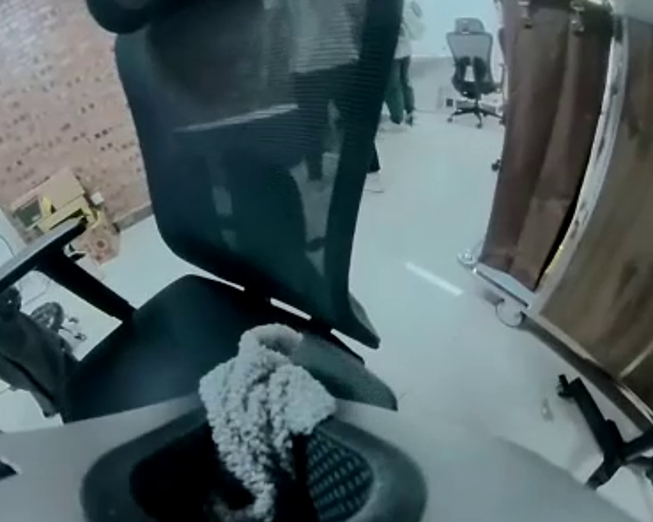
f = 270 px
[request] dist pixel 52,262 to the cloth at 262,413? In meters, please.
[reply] They're about 0.562 m apart.
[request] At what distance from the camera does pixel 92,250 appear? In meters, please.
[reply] Looks like 1.544 m.
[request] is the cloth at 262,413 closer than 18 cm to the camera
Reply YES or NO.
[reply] YES
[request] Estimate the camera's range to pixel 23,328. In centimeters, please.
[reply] Estimated at 57.5 cm.
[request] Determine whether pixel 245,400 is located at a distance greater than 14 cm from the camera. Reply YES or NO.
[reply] NO
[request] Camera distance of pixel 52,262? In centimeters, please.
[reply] It's about 33.9 cm away.
